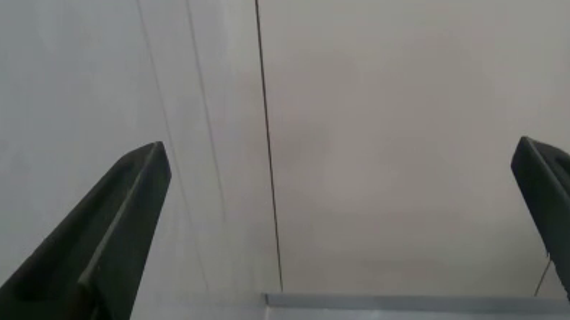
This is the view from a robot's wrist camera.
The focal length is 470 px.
(1) Quick one: the surface at (273, 254) or the surface at (341, 5), which is farther out from the camera? Answer in a sentence.
Solution: The more distant is the surface at (273, 254).
(2) Quick one: the surface at (204, 167) or the surface at (12, 216), which is farther out from the camera? Answer in a sentence.
Solution: The more distant is the surface at (204, 167).
(3) Quick one: the surface at (397, 58) or the surface at (41, 82), which is farther out from the camera? Answer in a sentence.
Solution: The more distant is the surface at (397, 58).
(4) In this picture, how far from the camera is the surface at (371, 5) in cm? Answer in a sentence.
Solution: I'd estimate 44.6 centimetres.
(5) distance the surface at (371, 5) and the surface at (41, 82)
Report lengths in cm. Answer in a sentence.
Solution: The distance is about 34.5 centimetres.
